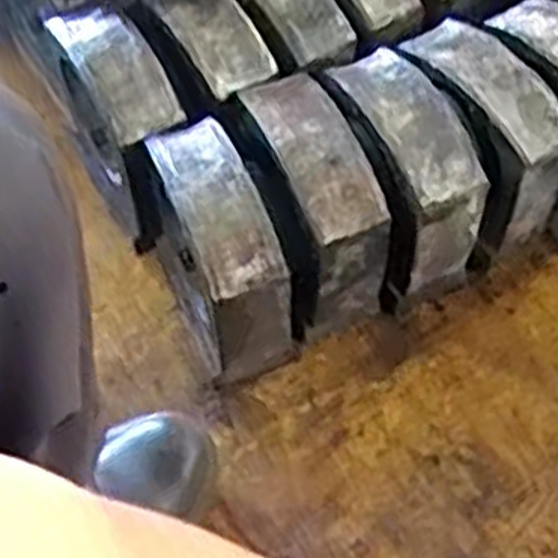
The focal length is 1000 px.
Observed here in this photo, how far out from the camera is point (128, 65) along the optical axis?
2.585 ft

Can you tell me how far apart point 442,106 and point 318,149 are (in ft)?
0.35

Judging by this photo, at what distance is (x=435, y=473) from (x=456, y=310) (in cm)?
14.7

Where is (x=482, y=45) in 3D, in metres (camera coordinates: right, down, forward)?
(0.166, -0.191, 0.798)

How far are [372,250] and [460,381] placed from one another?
0.16 m

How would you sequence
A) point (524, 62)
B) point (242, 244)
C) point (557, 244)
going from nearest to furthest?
point (242, 244)
point (524, 62)
point (557, 244)

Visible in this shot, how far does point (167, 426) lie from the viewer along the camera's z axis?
0.78 meters

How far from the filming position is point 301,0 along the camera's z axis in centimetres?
82.7

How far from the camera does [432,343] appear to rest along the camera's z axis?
860 mm

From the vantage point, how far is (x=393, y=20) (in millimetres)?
843

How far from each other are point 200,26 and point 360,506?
407mm

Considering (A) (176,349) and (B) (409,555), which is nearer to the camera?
(B) (409,555)

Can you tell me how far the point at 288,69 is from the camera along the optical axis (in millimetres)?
801

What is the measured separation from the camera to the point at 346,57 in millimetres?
826

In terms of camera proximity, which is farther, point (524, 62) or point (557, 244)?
point (557, 244)

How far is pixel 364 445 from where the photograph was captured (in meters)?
0.82

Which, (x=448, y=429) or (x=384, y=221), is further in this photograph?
(x=448, y=429)

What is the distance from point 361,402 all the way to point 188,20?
348mm

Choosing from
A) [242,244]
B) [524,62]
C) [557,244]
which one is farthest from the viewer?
[557,244]

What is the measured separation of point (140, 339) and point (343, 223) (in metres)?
0.24

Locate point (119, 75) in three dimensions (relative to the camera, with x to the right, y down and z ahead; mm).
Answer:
(-127, -162, 788)

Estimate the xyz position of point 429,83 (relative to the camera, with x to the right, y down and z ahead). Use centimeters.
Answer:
(12.0, -15.5, 77.9)

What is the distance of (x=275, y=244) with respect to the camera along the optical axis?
71.5 centimetres
